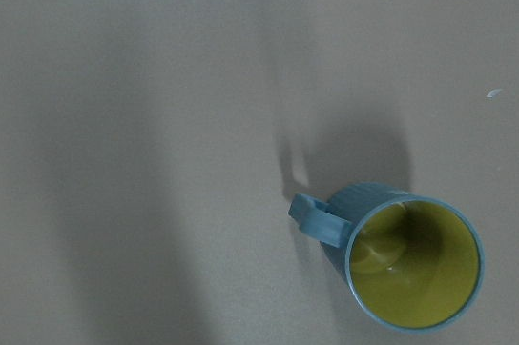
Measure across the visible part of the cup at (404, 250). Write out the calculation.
Physical size: about 11.1 cm
Endpoints: (352, 185), (457, 317)
Apparent size = sqrt((457 - 352)^2 + (317 - 185)^2) = 169 px
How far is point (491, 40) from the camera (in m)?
0.353
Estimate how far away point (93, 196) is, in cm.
35.5
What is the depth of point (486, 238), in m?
0.360
